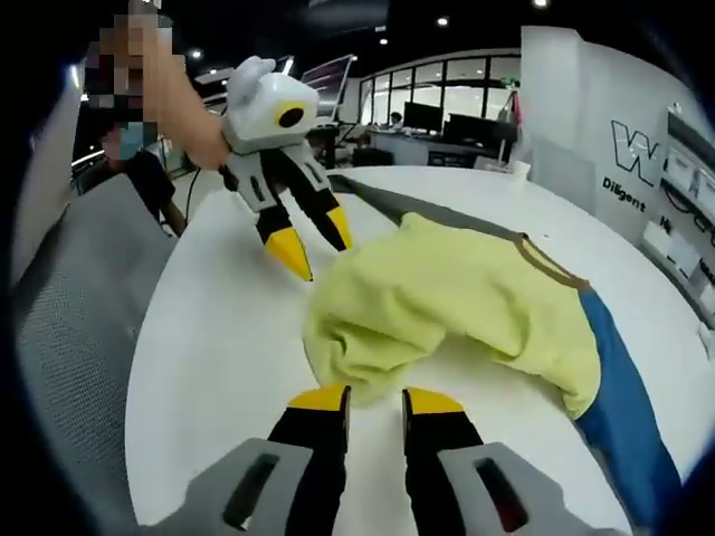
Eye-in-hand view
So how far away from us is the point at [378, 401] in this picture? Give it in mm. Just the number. 130
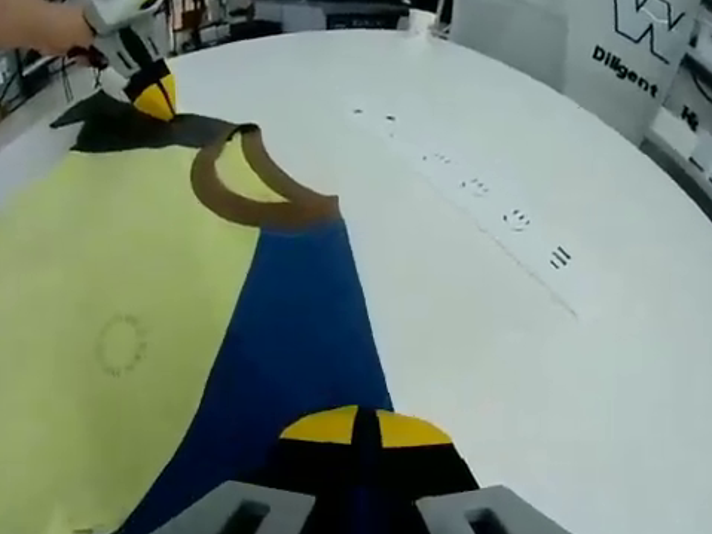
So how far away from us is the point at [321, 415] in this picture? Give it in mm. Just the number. 98
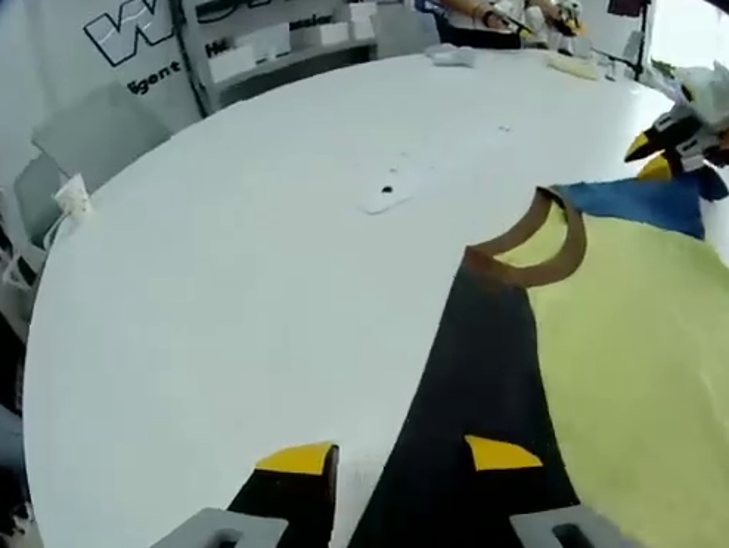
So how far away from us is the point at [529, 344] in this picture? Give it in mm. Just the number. 164
